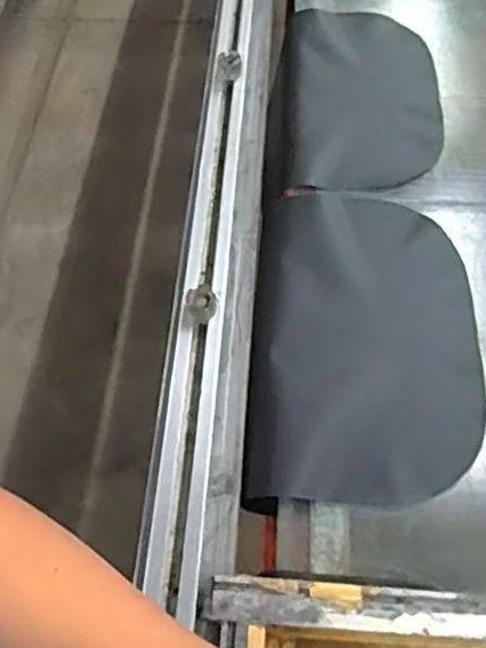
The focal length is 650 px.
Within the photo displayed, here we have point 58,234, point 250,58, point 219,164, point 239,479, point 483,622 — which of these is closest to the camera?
point 483,622

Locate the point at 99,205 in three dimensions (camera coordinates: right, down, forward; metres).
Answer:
(-0.441, -0.364, 1.969)

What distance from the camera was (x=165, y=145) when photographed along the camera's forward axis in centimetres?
207.2

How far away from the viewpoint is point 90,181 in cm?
199.1

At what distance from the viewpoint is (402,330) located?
78.1 cm

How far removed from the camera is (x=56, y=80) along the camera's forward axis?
2.12m

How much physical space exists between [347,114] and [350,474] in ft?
1.82

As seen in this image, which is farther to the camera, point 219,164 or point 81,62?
point 81,62

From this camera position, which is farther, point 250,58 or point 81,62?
point 81,62

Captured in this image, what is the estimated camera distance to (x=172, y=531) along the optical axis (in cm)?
65.8

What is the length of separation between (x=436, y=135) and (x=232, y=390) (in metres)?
0.50

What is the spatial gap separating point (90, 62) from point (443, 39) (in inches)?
58.16

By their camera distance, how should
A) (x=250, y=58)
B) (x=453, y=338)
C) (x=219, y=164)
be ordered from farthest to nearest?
(x=250, y=58) > (x=219, y=164) > (x=453, y=338)

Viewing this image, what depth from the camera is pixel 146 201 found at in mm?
1960

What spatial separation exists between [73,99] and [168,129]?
32.7 centimetres

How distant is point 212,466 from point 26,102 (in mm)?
1745

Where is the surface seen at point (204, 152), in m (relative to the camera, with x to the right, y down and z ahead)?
(-0.054, -0.244, 0.909)

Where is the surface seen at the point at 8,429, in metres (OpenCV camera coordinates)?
(-0.505, 0.226, 1.385)

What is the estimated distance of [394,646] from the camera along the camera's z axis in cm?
59.5

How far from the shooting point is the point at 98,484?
1.36 metres

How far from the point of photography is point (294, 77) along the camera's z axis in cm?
101.1

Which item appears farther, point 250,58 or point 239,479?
point 250,58

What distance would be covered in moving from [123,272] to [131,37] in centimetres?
96.0
